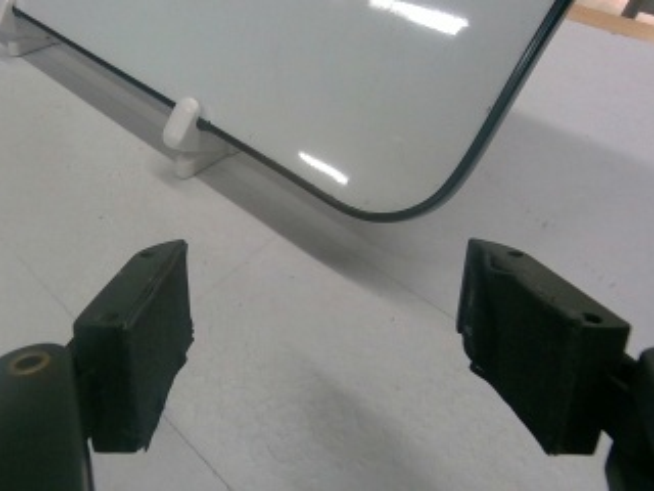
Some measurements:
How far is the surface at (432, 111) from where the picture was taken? ~0.149 m
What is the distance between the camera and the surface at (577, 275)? ~0.188 m
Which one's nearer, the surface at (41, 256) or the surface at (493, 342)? the surface at (493, 342)
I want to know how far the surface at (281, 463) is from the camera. ~0.129 m
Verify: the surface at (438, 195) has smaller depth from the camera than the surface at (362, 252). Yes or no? yes
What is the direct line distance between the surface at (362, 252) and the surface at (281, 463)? ~0.087 m
